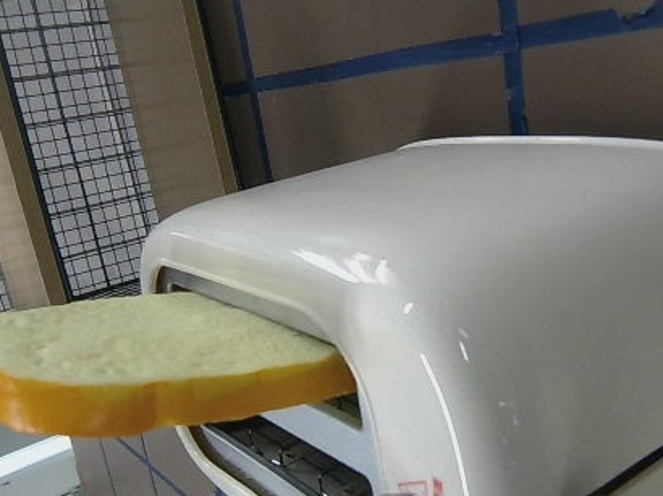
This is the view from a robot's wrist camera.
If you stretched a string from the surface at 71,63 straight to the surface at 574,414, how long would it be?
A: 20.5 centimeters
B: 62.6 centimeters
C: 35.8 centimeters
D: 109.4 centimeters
B: 62.6 centimeters
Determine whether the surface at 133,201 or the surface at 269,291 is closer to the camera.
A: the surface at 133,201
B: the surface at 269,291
B: the surface at 269,291
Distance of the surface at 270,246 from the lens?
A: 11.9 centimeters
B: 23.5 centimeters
B: 23.5 centimeters
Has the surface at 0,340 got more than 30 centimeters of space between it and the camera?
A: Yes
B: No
B: No
